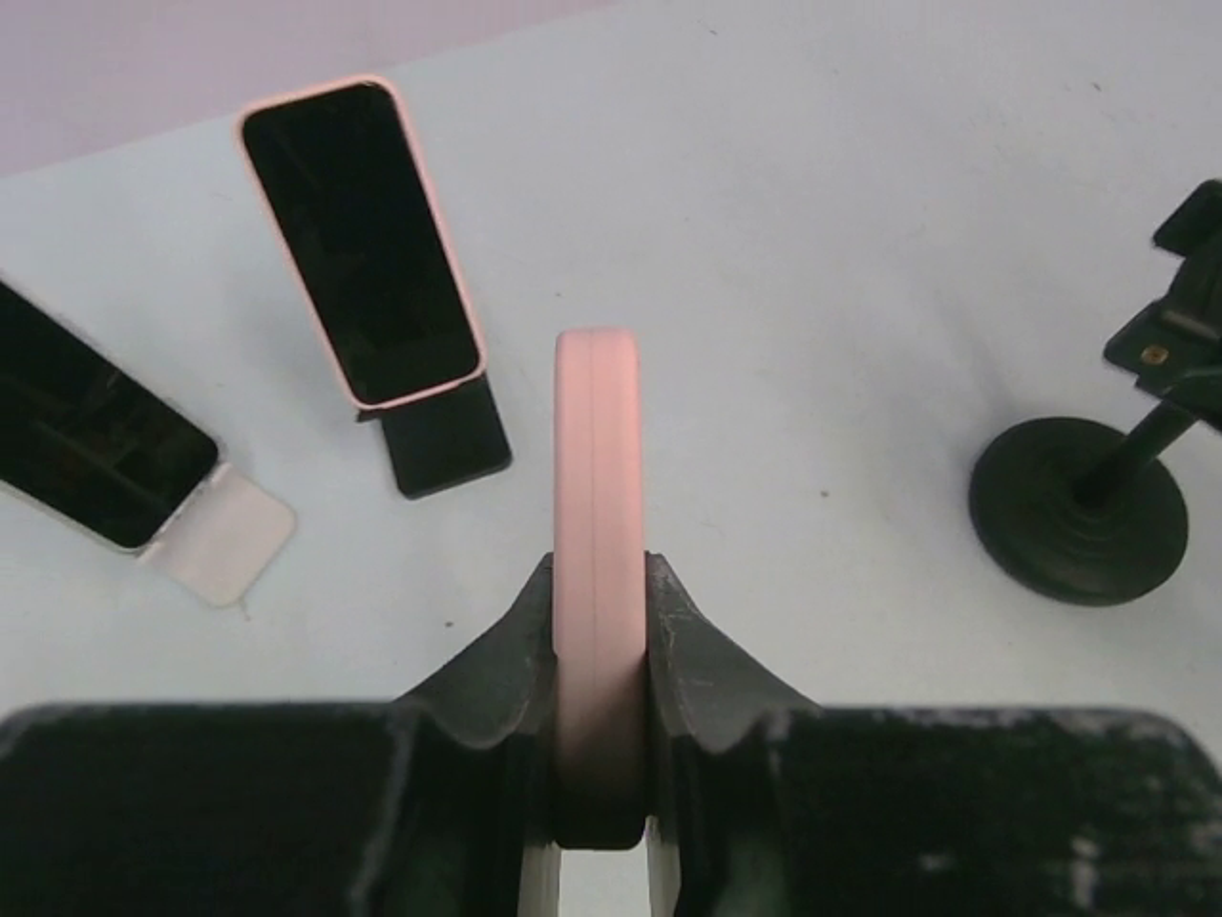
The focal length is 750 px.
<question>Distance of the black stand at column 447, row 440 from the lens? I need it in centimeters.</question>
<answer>about 45.0cm</answer>
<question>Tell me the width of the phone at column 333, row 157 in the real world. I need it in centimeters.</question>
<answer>about 7.2cm</answer>
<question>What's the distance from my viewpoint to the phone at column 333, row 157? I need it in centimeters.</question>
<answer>about 33.5cm</answer>
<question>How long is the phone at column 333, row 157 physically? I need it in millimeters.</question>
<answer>about 149mm</answer>
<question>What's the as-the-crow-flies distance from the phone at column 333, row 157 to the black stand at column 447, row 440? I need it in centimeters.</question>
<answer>about 17.1cm</answer>
